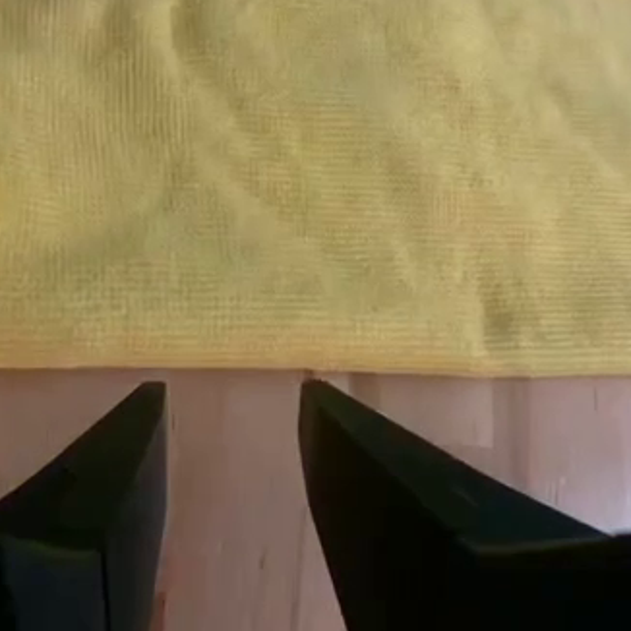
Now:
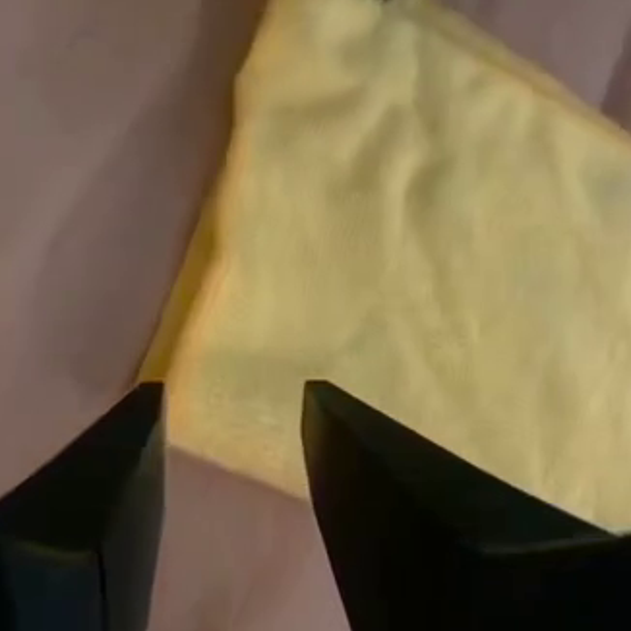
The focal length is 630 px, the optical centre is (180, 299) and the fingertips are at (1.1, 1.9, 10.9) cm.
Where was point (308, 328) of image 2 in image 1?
[105, 205]
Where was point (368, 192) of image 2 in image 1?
[129, 47]
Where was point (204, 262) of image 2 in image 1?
out of view
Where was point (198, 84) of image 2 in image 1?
out of view
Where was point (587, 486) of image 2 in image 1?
[466, 257]
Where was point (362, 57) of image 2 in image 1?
out of view
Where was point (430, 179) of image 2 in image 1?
[193, 10]
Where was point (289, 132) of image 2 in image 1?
[20, 19]
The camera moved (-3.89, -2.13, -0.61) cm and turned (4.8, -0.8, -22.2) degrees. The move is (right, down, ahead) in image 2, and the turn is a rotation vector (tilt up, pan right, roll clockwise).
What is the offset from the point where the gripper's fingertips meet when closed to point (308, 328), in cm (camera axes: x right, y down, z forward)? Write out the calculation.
In image 1: (105, 205)
Lens distortion: small
Without the rotation = (105, 205) rotated by (-4.8, 0.8, 22.2) degrees = (145, 238)
Disparity in x = 145 − 308 = -163 px
Pixels from centre = 145 − 180 = -35 px
Depth = (focal length × move right − pixels from centre × move ahead) / disparity = (630 × (-3.89) − (-35) × (-0.61)) / (-163) = (-2450.7 − 21.35) / (-163) = -2472.05 / (-163) = 15.2 cm
Right of the camera = (x − centre x) × depth / focal length = (308 − 180) × 15.2 / 630 = 3.1 cm
Down from the camera = (y − centre y) × depth / focal length = (328 − 299) × 15.2 / 630 = 0.7 cm
From the fingertips = (right, down, depth) − fingertips = (3.1, 0.7, 15.2) − (1.1, 1.9, 10.9) = (2.0, -1.2, 4.3) cm
Would the fingertips close on that exact spot? no
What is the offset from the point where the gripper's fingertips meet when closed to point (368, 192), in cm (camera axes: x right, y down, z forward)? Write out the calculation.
In image 1: (129, 47)
Lens distortion: small
Without the rotation = (129, 47) rotated by (-4.8, 0.8, 22.2) degrees = (225, 106)
Disparity in x = 225 − 368 = -143 px
Pixels from centre = 225 − 180 = 45 px
Depth = (focal length × move right − pixels from centre × move ahead) / disparity = (630 × (-3.89) − 45 × (-0.61)) / (-143) = (-2450.7 − (-27.45)) / (-143) = -2423.25 / (-143) = 16.9 cm
Right of the camera = (x − centre x) × depth / focal length = (368 − 180) × 16.9 / 630 = 5.0 cm
Down from the camera = (y − centre y) × depth / focal length = (192 − 299) × 16.9 / 630 = -2.9 cm
From the fingertips = (right, down, depth) − fingertips = (5.0, -2.9, 16.9) − (1.1, 1.9, 10.9) = (3.9, -4.8, 6.0) cm
Would the fingertips close on that exact spot? no
